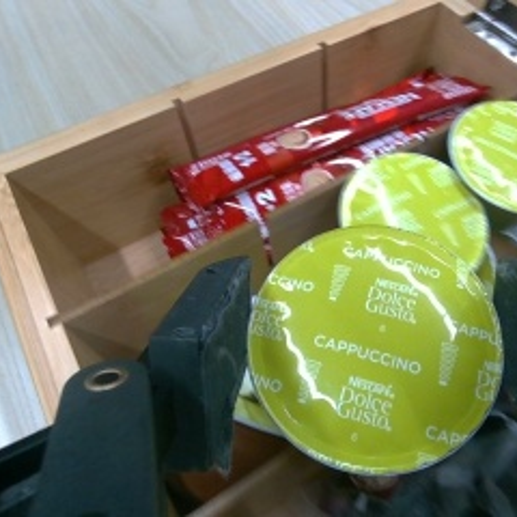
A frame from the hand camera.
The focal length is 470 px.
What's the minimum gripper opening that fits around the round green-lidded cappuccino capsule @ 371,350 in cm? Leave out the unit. 4
